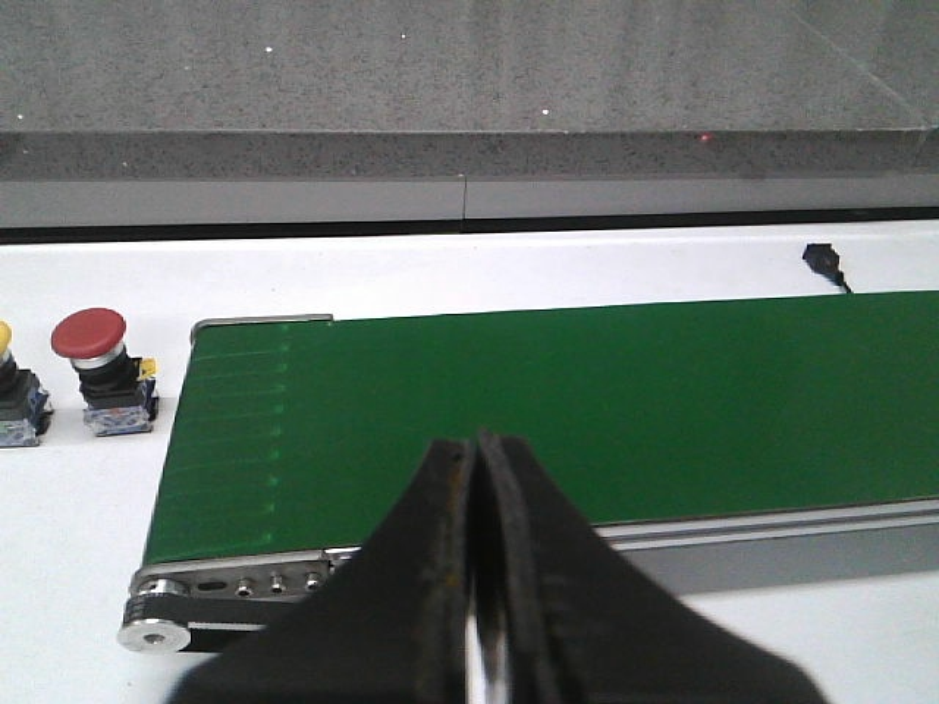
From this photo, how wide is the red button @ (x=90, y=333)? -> 3.8 cm.
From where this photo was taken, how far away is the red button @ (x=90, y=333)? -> 39.9 cm.
